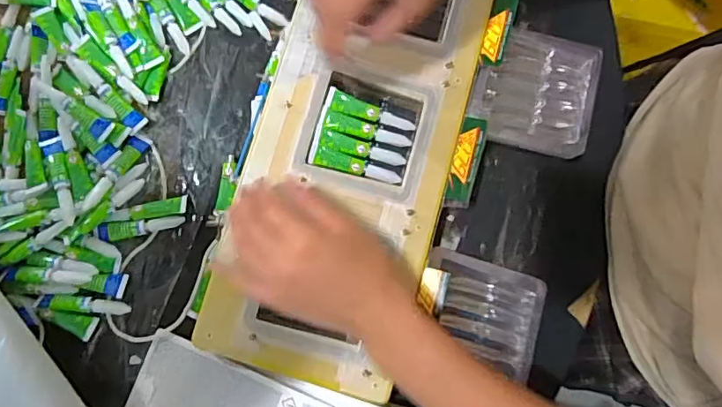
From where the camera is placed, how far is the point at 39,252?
0.446m

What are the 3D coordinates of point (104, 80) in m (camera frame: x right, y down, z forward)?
(-0.231, -0.110, 0.448)

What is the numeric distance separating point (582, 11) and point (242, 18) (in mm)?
335

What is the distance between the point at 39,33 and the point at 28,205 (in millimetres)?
159

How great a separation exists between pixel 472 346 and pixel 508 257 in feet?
0.290

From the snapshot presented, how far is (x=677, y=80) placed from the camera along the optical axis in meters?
0.479

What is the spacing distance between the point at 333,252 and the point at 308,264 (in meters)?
0.020

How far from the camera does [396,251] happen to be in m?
0.448

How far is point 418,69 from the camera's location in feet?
1.534

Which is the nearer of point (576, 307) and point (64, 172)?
point (64, 172)

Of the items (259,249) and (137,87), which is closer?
(259,249)

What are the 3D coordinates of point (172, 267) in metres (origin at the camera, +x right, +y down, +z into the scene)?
(-0.173, 0.057, 0.471)

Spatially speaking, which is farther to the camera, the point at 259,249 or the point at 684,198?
the point at 684,198

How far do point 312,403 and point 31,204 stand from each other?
293 millimetres

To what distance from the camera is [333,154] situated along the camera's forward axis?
457 mm

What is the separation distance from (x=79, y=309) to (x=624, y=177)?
1.596 ft

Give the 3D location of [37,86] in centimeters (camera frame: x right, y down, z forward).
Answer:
(-29.3, -10.5, 44.7)

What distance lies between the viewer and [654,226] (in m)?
0.436

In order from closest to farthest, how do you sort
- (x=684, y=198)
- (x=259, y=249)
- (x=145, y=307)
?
(x=259, y=249), (x=684, y=198), (x=145, y=307)

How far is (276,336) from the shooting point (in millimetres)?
433

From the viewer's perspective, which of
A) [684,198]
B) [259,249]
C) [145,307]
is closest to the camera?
[259,249]

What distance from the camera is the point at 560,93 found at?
0.493 m

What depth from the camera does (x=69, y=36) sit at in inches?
17.63
